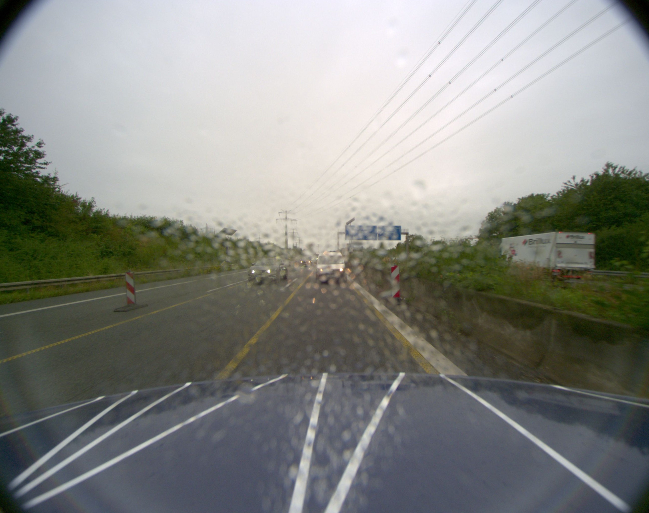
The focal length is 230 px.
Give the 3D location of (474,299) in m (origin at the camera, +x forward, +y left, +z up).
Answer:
(4.18, -2.73, -0.75)

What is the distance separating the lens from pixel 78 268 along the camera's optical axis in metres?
15.0

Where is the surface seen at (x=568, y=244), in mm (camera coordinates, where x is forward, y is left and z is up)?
(13737, -14633, 885)

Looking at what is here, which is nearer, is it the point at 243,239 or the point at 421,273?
the point at 421,273

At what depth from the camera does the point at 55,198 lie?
19.0 meters

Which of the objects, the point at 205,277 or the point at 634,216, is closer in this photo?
the point at 205,277

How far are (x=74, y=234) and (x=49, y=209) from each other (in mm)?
2423

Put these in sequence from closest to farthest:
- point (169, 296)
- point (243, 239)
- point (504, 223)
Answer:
1. point (169, 296)
2. point (504, 223)
3. point (243, 239)

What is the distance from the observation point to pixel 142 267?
20478 mm

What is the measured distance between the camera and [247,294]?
1043 centimetres

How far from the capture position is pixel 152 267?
2174 centimetres

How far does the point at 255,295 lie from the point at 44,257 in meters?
13.9

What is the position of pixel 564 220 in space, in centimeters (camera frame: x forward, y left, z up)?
(2935, -3075, 497)

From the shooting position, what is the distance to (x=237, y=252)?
5058cm

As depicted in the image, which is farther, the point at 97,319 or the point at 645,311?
the point at 97,319

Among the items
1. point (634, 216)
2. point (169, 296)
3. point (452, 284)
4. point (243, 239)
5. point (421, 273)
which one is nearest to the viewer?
point (452, 284)

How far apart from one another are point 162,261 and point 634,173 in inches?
1902

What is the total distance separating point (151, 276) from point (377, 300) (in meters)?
17.2

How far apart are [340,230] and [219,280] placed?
167 feet

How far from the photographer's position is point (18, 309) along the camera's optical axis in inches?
330

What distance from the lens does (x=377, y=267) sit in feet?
40.7

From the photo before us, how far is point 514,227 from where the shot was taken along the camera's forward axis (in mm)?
37362

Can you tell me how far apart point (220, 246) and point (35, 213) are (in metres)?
29.2
